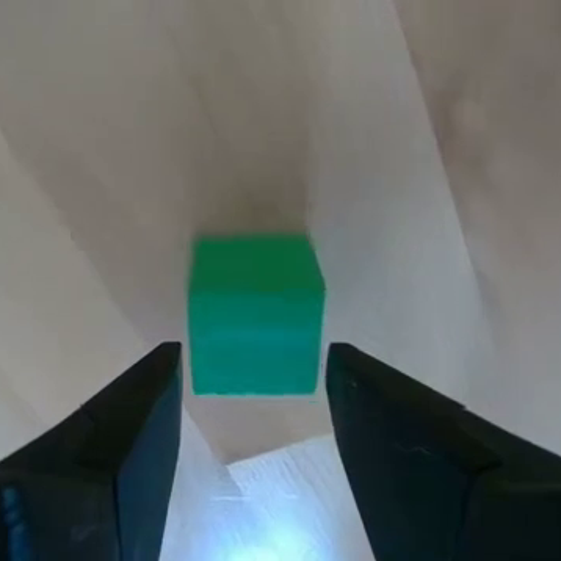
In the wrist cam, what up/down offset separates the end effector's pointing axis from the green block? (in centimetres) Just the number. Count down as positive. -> -1.4
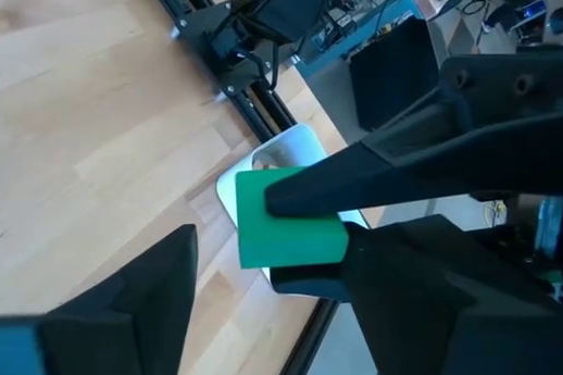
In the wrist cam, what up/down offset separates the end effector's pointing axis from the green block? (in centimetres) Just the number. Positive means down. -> -0.6
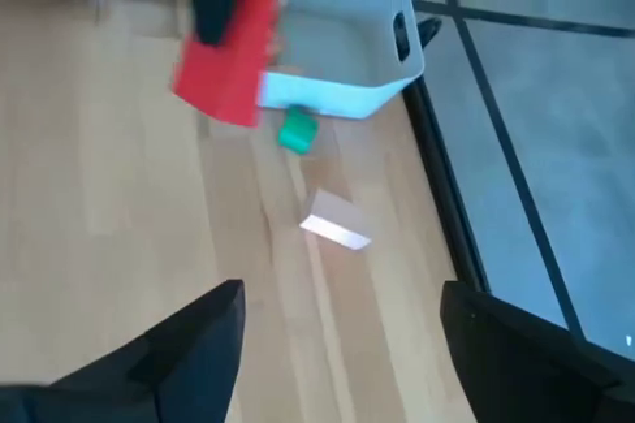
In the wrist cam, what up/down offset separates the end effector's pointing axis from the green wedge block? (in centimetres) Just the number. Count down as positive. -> -0.1
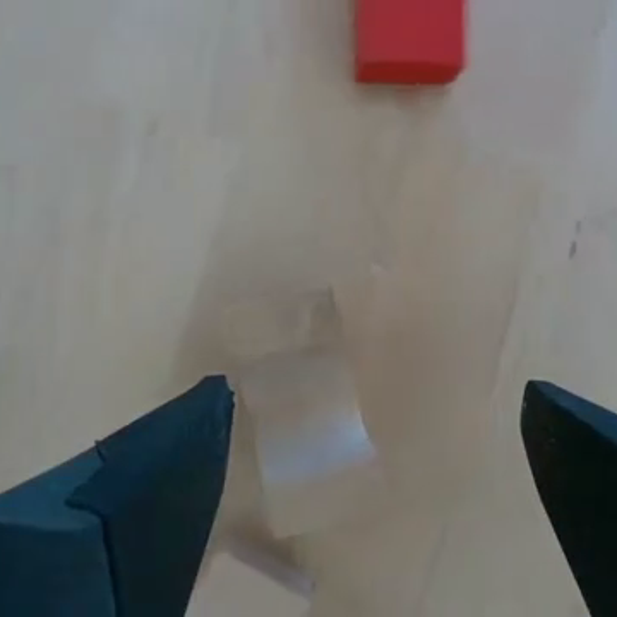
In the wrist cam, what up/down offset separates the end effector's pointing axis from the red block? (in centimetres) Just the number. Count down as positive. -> -7.8
